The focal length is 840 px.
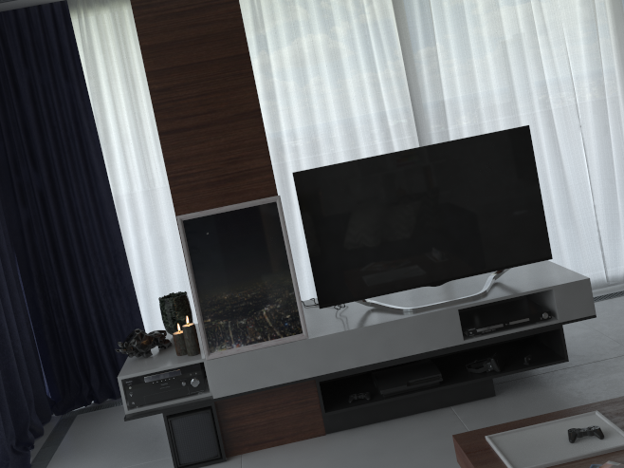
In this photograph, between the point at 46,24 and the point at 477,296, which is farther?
the point at 46,24

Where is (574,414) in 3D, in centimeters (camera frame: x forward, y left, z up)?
(298, -92, -63)

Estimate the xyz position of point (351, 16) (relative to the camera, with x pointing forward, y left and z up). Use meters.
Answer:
(5.44, -0.26, 1.43)

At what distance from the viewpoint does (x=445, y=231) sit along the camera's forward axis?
4.26 meters

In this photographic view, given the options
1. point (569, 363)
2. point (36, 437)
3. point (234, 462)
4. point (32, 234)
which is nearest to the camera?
point (234, 462)

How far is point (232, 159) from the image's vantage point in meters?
3.98

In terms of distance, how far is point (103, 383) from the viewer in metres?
5.52

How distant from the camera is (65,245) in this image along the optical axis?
537 centimetres

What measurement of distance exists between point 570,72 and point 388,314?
2410 mm

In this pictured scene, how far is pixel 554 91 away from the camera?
5.57 meters

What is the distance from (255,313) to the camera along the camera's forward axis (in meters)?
4.05

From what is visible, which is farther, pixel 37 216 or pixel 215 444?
pixel 37 216

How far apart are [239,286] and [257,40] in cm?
200

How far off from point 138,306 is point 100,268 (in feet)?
1.15

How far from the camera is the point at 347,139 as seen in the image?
5.50 meters

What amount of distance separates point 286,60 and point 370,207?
1671 millimetres

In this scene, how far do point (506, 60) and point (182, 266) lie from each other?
2531 millimetres

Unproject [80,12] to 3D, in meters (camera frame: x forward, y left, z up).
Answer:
(5.27, 1.47, 1.40)

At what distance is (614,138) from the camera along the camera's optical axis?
5.66 m

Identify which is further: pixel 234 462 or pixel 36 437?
pixel 36 437

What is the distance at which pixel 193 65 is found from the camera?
391 centimetres

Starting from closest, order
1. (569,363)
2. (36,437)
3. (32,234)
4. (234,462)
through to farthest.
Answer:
(234,462), (569,363), (36,437), (32,234)

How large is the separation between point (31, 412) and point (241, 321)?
1.72m
